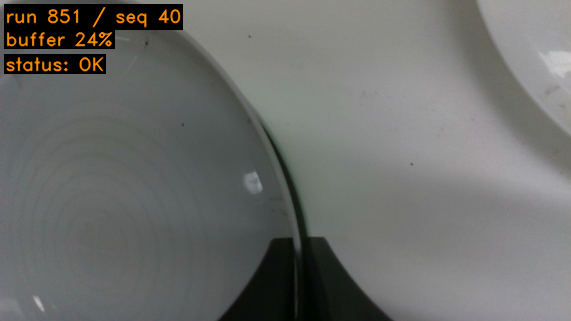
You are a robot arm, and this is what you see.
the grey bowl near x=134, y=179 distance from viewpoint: 7.0 inches.
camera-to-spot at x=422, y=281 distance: 5.5 inches.
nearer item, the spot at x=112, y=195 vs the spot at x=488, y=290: The spot at x=488, y=290.
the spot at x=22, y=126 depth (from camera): 7.9 inches.
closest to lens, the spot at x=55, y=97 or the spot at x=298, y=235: The spot at x=298, y=235.
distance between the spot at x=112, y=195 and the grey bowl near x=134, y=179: 0.5 inches.
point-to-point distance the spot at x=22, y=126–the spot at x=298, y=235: 6.0 inches.
